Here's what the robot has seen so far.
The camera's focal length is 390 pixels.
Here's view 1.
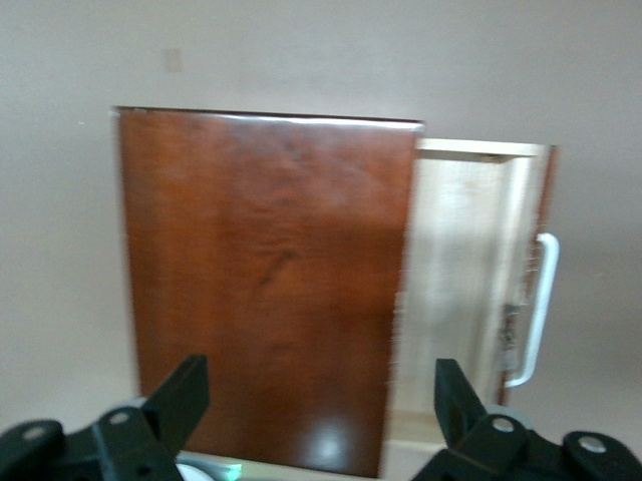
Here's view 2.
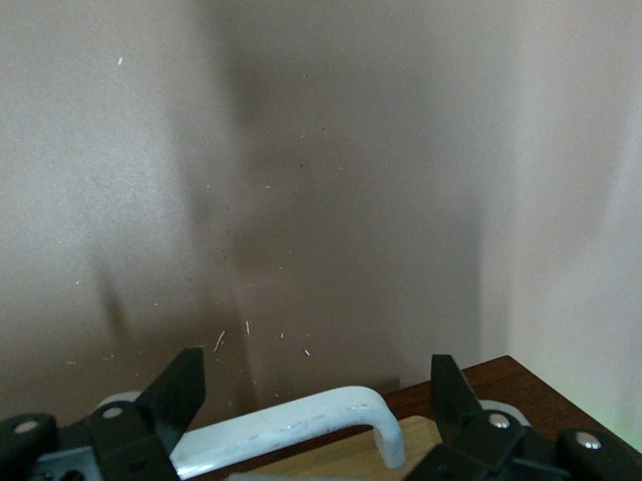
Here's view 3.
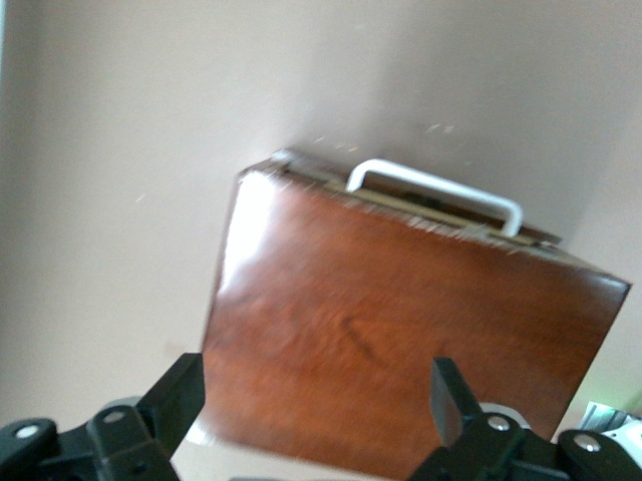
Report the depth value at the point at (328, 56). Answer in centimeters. 47.2 cm
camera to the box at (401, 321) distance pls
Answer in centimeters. 33.6 cm
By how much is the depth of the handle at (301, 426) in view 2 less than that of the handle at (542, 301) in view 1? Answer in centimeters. 39.2 cm
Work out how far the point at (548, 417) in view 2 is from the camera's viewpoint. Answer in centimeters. 23.8 cm
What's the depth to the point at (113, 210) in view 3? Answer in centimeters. 52.8 cm
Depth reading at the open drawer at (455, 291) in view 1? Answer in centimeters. 44.1 cm
